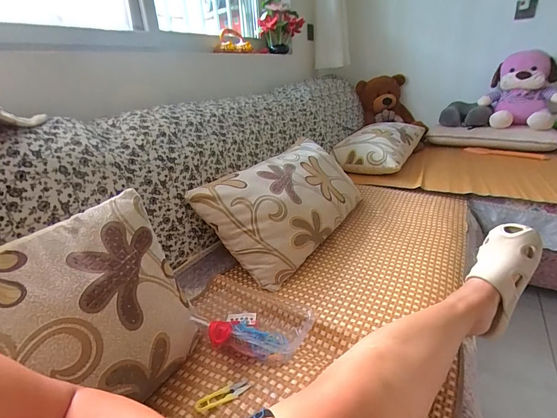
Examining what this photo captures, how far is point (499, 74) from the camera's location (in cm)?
174.7

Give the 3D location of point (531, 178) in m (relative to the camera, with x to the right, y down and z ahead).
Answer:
(1.086, -0.133, 1.326)

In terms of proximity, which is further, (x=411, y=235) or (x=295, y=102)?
(x=295, y=102)

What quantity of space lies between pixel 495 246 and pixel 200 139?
80.1 centimetres

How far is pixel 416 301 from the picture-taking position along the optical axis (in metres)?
0.710

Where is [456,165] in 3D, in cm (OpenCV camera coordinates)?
(86.2, -21.2, 149.3)

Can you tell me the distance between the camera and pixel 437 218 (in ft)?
3.470

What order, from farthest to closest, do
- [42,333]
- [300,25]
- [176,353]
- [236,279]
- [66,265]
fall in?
[300,25] → [236,279] → [176,353] → [66,265] → [42,333]

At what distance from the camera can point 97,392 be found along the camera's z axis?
31.9 centimetres

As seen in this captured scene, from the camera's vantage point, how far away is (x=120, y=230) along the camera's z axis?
1.796ft

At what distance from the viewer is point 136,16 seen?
103.2cm

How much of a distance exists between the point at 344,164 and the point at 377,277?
81.2cm

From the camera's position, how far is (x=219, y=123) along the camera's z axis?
1.023 m

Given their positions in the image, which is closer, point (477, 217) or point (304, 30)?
point (477, 217)

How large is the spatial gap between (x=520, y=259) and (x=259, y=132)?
2.891 feet

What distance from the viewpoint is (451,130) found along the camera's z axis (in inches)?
72.63

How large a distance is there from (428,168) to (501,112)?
61.2 cm

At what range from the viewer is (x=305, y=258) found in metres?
0.856

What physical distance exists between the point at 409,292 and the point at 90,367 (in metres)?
0.651

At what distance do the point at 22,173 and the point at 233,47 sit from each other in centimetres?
111.7

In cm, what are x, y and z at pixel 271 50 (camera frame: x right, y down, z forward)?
(-3.9, -85.1, 166.0)

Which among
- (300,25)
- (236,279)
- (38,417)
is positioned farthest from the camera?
(300,25)

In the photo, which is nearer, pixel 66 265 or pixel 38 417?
pixel 38 417
